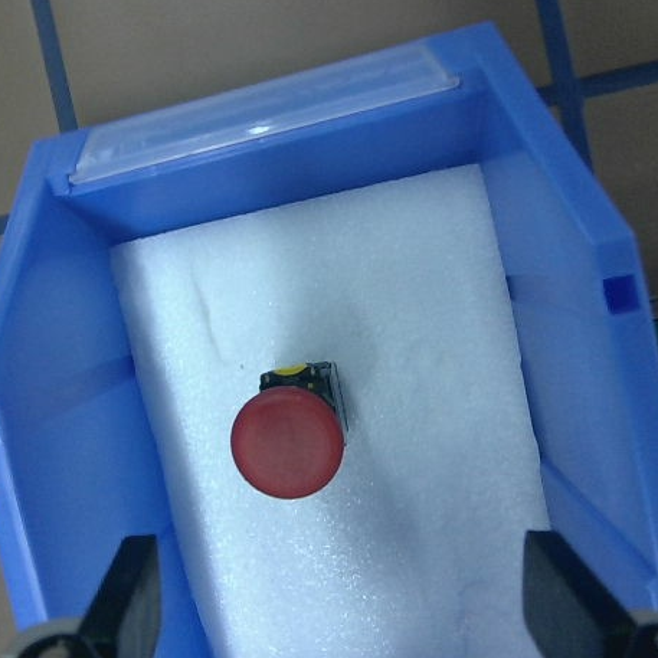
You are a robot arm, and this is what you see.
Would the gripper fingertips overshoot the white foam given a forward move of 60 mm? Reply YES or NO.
NO
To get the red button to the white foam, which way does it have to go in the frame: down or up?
up
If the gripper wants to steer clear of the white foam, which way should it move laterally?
left
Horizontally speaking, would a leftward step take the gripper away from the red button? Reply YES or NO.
NO
